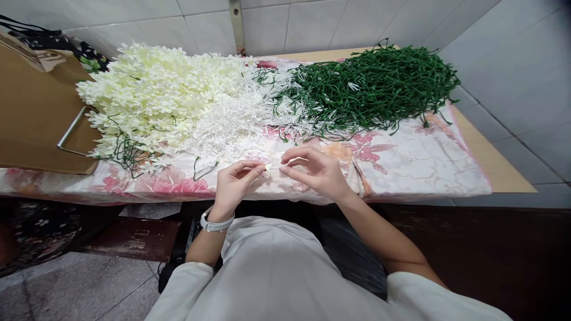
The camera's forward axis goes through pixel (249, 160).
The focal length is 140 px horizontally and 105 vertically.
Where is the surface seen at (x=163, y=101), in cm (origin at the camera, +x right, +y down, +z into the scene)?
(-18.7, -17.0, 30.4)

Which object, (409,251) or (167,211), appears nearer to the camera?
(409,251)

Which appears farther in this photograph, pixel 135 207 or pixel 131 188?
pixel 135 207

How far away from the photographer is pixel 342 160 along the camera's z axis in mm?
276

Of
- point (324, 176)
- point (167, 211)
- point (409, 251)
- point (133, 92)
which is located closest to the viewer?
point (324, 176)

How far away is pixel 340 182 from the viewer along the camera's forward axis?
19.8 centimetres

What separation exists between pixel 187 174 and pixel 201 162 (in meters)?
0.043

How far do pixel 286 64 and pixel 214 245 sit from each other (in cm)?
63.7

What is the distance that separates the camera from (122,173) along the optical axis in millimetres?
316

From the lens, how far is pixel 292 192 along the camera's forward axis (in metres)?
0.265

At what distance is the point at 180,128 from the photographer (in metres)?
0.316

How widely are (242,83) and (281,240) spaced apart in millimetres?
504

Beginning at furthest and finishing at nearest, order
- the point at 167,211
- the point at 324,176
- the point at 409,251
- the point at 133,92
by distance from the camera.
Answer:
the point at 167,211 > the point at 133,92 > the point at 409,251 > the point at 324,176

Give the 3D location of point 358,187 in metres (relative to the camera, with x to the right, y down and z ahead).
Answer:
(0.198, 0.065, 0.253)

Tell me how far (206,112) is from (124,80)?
18.1cm

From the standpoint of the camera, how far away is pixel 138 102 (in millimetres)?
297

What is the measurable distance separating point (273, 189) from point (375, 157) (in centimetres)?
21.9

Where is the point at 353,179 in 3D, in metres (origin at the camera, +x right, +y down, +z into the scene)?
(0.193, 0.046, 0.259)

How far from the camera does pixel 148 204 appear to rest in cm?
111.1

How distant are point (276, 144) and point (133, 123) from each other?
1.077ft

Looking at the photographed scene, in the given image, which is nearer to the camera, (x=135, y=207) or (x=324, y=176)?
(x=324, y=176)

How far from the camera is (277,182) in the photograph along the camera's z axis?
0.271 meters

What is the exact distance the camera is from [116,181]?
12.10 inches
